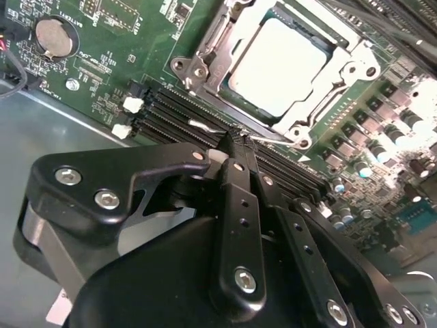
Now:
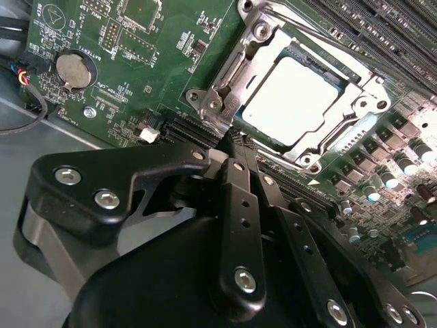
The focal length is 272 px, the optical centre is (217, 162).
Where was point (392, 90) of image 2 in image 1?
[381, 56]
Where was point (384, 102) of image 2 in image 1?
[374, 69]
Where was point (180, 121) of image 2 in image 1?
[165, 92]
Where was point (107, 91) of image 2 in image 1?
[90, 62]
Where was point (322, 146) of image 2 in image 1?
[312, 118]
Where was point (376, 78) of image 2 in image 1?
[364, 42]
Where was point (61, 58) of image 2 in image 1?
[41, 23]
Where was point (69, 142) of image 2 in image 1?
[52, 116]
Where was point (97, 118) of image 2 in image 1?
[81, 91]
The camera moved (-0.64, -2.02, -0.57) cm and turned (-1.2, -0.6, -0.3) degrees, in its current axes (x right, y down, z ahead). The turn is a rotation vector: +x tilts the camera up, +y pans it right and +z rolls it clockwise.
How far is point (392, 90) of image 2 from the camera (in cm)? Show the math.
Same point in image 1: (381, 56)
Lens distortion: small
Without the rotation = (381, 56) rotated by (1.2, 0.6, 0.3) degrees = (387, 50)
Parallax in y = 50 - 90 = -40 px
Pixels from centre = 50 - 162 = -112 px
Depth = (focal length × move down - pixels from centre × move ahead) / parallax = (272 × (-2.02) - (-112) × (-0.57)) / (-40) = (-549.44 - 63.84) / (-40) = -613.28 / (-40) = 15.3 cm
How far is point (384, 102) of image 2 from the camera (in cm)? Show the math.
Same point in image 1: (374, 69)
Lens distortion: small
Without the rotation = (374, 69) rotated by (1.2, 0.6, 0.3) degrees = (380, 63)
Parallax in y = 63 - 102 = -39 px
Pixels from centre = 63 - 162 = -99 px
Depth = (focal length × move down - pixels from centre × move ahead) / parallax = (272 × (-2.02) - (-99) × (-0.57)) / (-39) = (-549.44 - 56.43) / (-39) = -605.87 / (-39) = 15.5 cm
